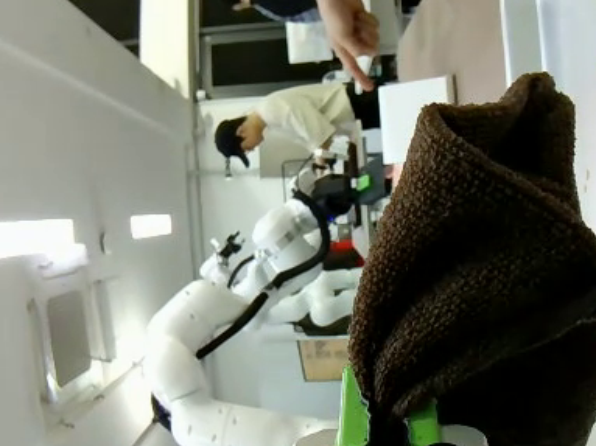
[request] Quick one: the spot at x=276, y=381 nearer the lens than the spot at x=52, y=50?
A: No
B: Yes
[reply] A: No
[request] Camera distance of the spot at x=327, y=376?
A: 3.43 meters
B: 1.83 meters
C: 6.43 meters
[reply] A: 3.43 meters
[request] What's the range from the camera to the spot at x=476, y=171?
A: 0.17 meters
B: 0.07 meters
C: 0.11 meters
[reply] C: 0.11 meters
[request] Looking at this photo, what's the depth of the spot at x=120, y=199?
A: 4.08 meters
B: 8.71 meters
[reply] A: 4.08 meters
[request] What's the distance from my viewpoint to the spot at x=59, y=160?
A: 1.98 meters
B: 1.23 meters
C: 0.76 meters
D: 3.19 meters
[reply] D: 3.19 meters
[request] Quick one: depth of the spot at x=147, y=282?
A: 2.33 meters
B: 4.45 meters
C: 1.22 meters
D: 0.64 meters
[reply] B: 4.45 meters
